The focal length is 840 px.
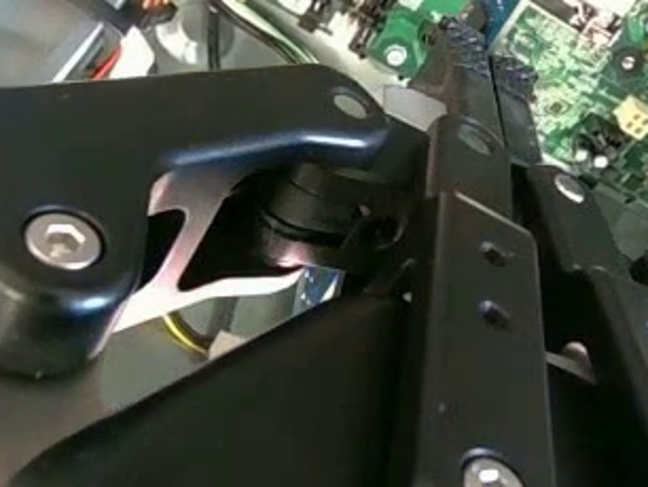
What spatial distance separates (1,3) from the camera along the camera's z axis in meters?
0.220

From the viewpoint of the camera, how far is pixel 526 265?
0.306 ft

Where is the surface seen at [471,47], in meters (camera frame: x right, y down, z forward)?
(0.028, -0.038, 0.157)

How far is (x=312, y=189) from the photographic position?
0.113m

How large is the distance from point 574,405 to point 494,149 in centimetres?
4.6

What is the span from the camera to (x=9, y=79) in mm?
202

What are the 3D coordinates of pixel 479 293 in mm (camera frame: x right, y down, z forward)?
(16, 5, 85)

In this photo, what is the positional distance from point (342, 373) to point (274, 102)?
4.2cm

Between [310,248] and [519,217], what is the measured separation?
3.0 cm

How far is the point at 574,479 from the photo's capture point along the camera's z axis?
0.079 m

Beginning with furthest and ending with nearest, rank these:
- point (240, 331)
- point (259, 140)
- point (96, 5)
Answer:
point (240, 331) > point (96, 5) > point (259, 140)

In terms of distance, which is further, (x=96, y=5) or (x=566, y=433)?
(x=96, y=5)

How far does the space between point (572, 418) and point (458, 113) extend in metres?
0.061

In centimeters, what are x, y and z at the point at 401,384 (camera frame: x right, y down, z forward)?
(0.7, 1.3, 7.7)

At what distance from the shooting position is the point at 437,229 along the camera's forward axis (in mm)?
92

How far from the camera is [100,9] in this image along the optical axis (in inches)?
9.08

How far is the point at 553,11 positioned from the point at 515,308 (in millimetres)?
228

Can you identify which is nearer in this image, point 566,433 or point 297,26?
point 566,433

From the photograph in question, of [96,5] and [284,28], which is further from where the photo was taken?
[284,28]

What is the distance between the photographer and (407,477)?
0.213ft

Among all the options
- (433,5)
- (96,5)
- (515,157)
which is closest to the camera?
(515,157)

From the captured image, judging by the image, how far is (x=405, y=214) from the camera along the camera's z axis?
114 mm

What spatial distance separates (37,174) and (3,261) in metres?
0.012
